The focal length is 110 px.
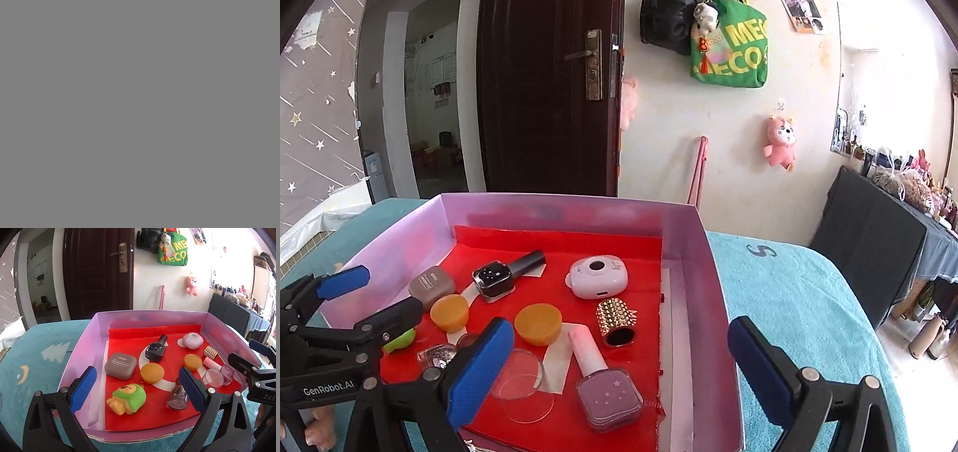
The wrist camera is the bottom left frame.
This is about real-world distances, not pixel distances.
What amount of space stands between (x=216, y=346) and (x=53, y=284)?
421.5 cm

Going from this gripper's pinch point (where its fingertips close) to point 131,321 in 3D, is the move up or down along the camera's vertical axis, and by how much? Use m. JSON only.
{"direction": "up", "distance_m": 0.072}

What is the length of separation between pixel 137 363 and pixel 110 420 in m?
0.113

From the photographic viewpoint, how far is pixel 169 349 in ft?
0.739

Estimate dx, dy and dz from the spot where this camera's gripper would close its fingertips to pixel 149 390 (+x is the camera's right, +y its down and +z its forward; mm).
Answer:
(20, 45, 18)

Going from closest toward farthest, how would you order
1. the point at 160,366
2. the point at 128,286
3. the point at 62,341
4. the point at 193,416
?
the point at 193,416 → the point at 160,366 → the point at 62,341 → the point at 128,286

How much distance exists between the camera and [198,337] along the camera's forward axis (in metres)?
0.218

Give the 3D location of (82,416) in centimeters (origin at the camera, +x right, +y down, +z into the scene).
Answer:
(-6.8, 9.7, 9.2)

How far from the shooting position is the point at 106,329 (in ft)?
0.806

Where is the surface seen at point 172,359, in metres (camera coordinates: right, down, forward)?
(0.072, 0.042, 0.203)

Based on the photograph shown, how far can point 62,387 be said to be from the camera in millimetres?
78

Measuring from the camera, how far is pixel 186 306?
47.43 inches

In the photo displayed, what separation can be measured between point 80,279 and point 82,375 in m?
1.070

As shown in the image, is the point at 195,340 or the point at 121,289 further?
the point at 121,289

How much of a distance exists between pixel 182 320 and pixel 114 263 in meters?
0.743

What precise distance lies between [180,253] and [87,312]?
3.672 ft

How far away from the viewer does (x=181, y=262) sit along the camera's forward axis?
0.791m

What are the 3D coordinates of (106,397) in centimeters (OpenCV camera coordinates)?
(-4.5, 8.7, 13.5)

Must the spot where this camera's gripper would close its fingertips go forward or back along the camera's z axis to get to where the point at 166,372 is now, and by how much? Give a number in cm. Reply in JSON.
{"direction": "forward", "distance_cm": 4.6}

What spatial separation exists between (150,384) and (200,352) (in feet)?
0.467

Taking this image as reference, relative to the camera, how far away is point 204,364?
6.95 inches

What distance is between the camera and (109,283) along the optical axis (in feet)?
2.584

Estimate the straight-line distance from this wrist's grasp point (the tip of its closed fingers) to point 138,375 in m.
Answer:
0.050

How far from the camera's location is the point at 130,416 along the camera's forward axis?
11.1 centimetres

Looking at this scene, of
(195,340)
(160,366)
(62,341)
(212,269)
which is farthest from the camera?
(212,269)

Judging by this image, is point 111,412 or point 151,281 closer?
point 111,412

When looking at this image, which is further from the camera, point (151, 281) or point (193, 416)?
point (151, 281)
